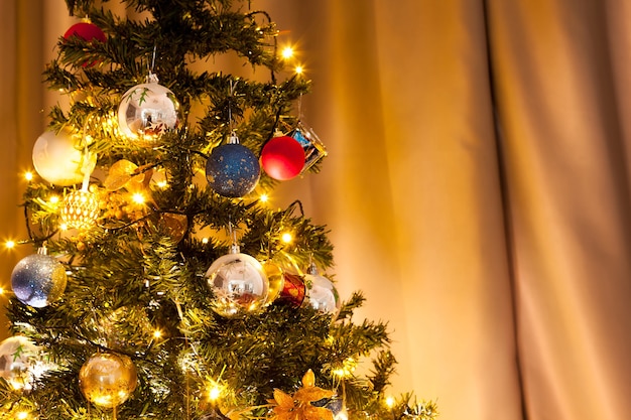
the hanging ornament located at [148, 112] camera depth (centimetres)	115.3
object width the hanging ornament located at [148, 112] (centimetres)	6.4
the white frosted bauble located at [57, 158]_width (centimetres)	6.8
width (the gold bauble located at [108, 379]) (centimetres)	5.9
